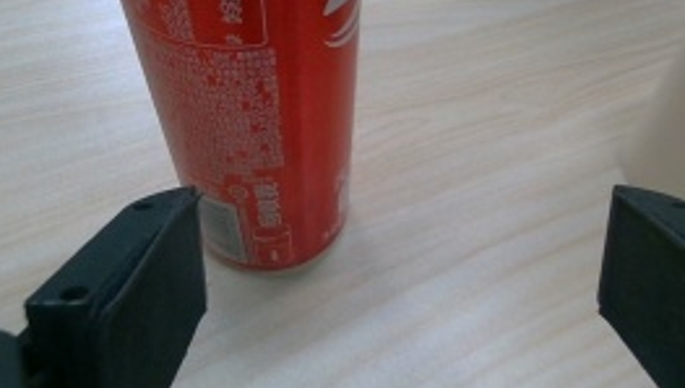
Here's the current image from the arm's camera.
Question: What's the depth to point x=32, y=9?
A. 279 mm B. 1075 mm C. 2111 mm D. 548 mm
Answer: A.

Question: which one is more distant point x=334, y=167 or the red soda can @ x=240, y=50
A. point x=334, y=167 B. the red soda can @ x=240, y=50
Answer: A.

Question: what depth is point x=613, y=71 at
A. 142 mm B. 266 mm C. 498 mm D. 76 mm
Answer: B.

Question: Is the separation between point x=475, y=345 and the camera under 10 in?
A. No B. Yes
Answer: B.

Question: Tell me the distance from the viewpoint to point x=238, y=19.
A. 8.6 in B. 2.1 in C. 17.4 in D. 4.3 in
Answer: D.

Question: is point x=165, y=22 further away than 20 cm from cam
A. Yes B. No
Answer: B.

